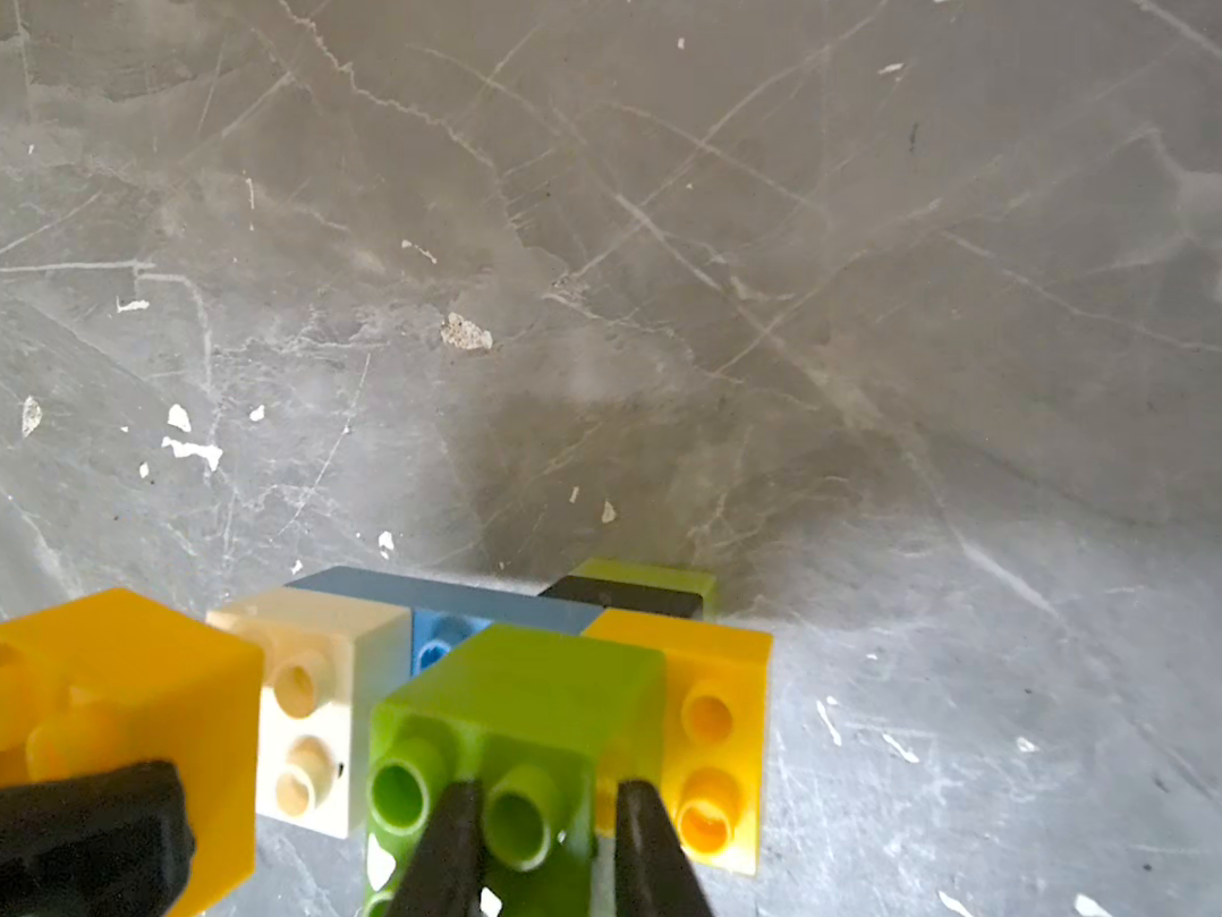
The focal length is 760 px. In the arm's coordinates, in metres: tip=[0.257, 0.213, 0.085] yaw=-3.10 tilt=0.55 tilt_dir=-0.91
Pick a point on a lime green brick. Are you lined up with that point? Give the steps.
Lime green brick: at (531, 716)
Where the gripper would land: (546, 819)
Offset right in the image ≈ 0.000 m
Offset up in the image ≈ 0.013 m
Image right, in the arm's axes = (cos(yaw), sin(yaw)) = (cos(-3.10), sin(-3.10)) = (-0.999, -0.042)
Image up, in the arm's axes = (-sin(yaw), cos(yaw)) = (0.042, -0.999)
Move = offset right × image right + offset up × image up = 0.000 × (-0.999, -0.042) + 0.013 × (0.042, -0.999) = (0.001, -0.013) m
Target = tip + move = (0.257, 0.213) + (0.001, -0.013) = (0.258, 0.200) m
Length of the move = √(0.001² + (-0.013)²) = 0.013 m
Lined up (within 0.02 m)? 0.013 < 0.02, so yes
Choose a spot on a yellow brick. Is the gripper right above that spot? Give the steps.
Yellow brick: at (108, 684)
Where the gripper would land: (546, 819)
Offset right in the image ≈ -0.051 m
Offset up in the image ≈ 0.015 m
Image right, in the arm's axes = (cos(yaw), sin(yaw)) = (cos(-3.10), sin(-3.10)) = (-0.999, -0.042)
Image up, in the arm's axes = (-sin(yaw), cos(yaw)) = (0.042, -0.999)
Move = offset right × image right + offset up × image up = -0.051 × (-0.999, -0.042) + 0.015 × (0.042, -0.999) = (0.052, -0.013) m
Target = tip + move = (0.257, 0.213) + (0.052, -0.013) = (0.309, 0.200) m
Length of the move = √(0.052² + (-0.013)²) = 0.054 m
Lined up (within 0.02 m)? 0.054 ≥ 0.02, so no
